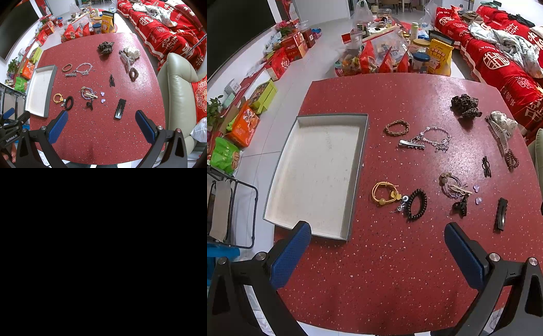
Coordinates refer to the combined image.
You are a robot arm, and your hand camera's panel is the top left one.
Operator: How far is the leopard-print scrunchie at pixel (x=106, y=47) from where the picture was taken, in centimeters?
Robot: 38.0 centimetres
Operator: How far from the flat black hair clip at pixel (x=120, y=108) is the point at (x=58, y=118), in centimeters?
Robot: 25.5 centimetres
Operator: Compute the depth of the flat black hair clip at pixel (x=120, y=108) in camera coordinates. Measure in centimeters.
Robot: 30.0 centimetres
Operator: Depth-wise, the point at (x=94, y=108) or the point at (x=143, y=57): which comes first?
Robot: the point at (x=94, y=108)
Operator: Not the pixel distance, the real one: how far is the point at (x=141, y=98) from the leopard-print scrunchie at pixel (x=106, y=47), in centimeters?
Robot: 30.6 centimetres
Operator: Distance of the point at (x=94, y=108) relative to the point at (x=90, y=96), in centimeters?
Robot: 5.2 centimetres
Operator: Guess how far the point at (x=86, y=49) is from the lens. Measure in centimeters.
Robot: 43.4 centimetres
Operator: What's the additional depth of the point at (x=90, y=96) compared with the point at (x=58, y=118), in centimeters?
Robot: 24.3 centimetres
